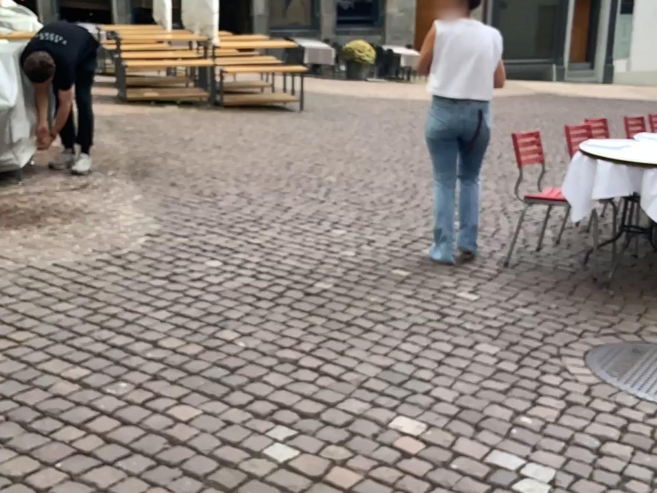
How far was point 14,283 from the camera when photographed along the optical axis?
4100 mm

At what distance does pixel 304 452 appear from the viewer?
278cm

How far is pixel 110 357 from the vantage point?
3.35 m

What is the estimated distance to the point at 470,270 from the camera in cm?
494

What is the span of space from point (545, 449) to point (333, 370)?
33.6 inches

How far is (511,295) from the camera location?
4.58 meters

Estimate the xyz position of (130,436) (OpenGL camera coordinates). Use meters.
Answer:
(-0.62, -0.59, -2.78)

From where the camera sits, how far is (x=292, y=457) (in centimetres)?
275

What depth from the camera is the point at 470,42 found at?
15.5 feet

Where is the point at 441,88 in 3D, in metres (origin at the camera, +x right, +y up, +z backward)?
(0.61, 0.85, -4.83)

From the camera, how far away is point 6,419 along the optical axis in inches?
111

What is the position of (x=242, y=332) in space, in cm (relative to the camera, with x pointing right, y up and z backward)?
(-36, -36, -372)

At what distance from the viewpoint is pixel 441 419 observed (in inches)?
122
